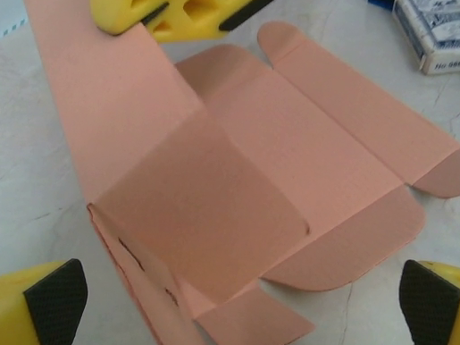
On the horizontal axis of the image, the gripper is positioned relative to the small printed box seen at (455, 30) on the left.
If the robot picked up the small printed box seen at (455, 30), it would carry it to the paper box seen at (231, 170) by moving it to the left in the frame.
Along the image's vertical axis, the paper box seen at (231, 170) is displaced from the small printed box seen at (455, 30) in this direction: down.
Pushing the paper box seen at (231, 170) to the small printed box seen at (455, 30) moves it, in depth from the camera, farther
